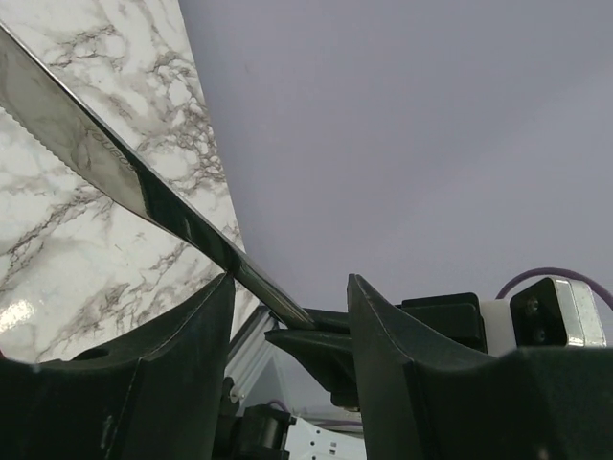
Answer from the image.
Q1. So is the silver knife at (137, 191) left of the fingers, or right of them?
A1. left

